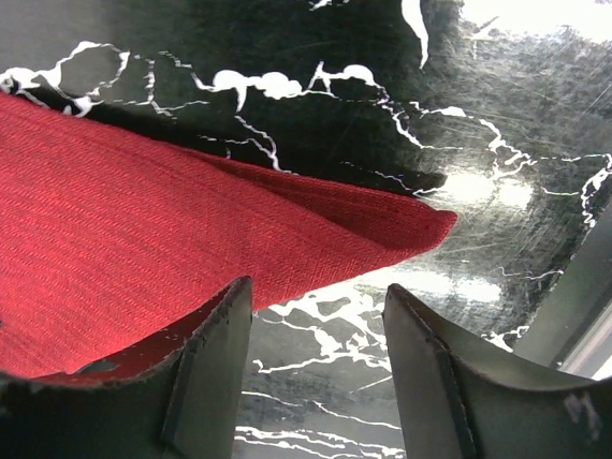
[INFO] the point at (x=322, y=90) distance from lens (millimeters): 137
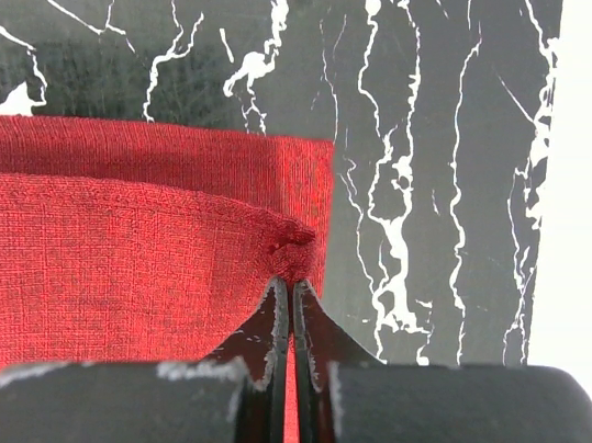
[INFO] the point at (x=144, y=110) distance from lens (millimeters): 150
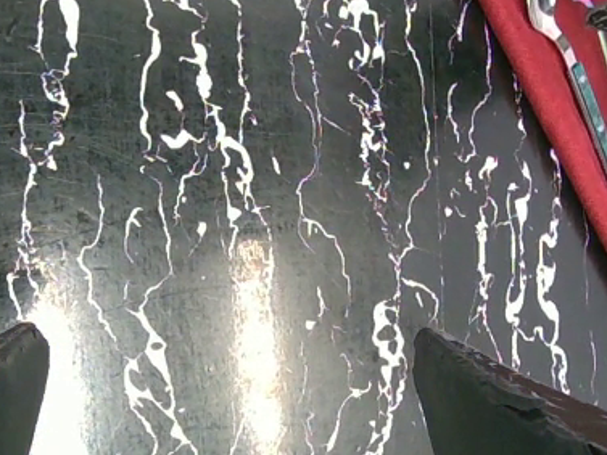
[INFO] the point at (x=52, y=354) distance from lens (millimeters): 283
